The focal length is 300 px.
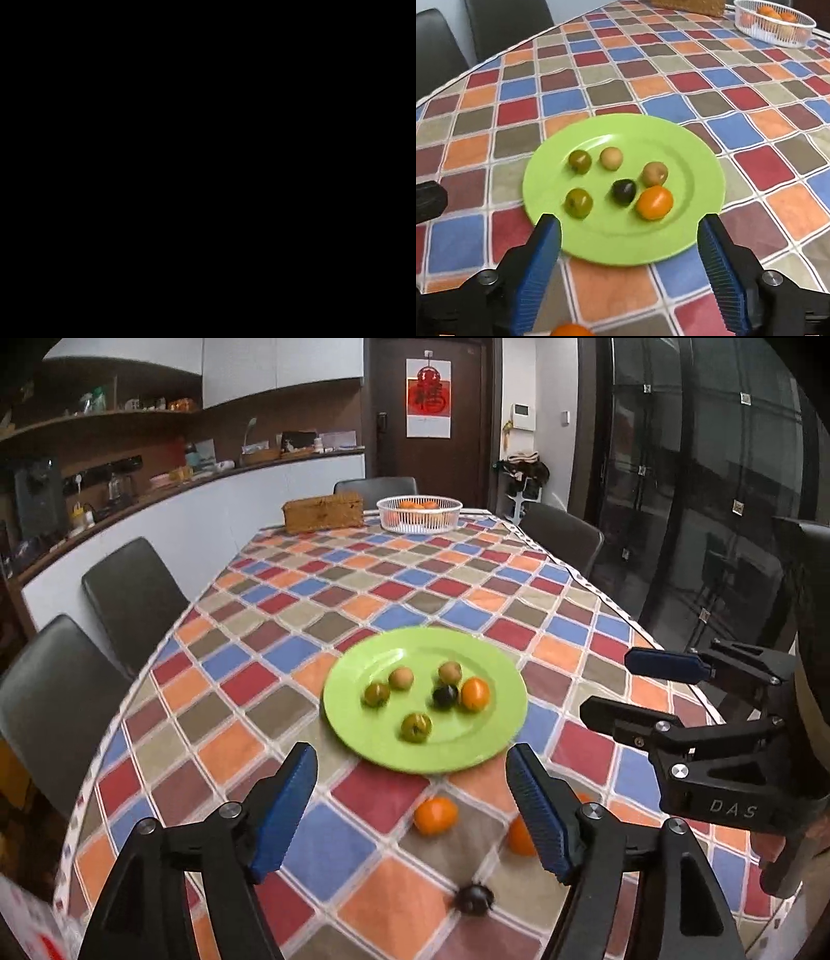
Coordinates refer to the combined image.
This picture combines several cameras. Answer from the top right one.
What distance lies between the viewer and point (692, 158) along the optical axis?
0.347m

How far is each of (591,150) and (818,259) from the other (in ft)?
0.972

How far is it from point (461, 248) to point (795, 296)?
0.986ft

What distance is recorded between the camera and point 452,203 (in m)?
0.313

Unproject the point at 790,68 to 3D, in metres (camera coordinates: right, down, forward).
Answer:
(0.385, -0.220, 0.577)

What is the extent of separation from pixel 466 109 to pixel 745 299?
1.660 feet

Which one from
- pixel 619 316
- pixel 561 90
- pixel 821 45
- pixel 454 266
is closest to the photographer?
pixel 619 316

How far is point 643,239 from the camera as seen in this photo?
0.893ft

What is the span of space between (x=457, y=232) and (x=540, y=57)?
0.440 m

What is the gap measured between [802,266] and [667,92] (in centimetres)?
34.4

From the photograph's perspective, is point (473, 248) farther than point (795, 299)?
Yes

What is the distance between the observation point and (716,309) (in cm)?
23.3

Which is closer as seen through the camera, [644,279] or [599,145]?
[644,279]

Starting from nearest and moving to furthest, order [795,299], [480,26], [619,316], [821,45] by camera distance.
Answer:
1. [795,299]
2. [619,316]
3. [821,45]
4. [480,26]

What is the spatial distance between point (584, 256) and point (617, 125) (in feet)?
0.642

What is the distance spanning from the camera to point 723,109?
0.449 metres

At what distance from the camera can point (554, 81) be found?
51.6 centimetres

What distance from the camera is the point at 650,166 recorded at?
31.9 centimetres

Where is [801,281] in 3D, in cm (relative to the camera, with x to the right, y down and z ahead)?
(17.4, 11.7, 24.2)

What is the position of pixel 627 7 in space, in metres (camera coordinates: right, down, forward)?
(0.014, -0.535, 0.897)

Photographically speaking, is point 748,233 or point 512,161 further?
point 512,161

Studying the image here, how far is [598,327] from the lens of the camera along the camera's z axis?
0.737 feet

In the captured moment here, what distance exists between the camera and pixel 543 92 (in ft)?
1.590
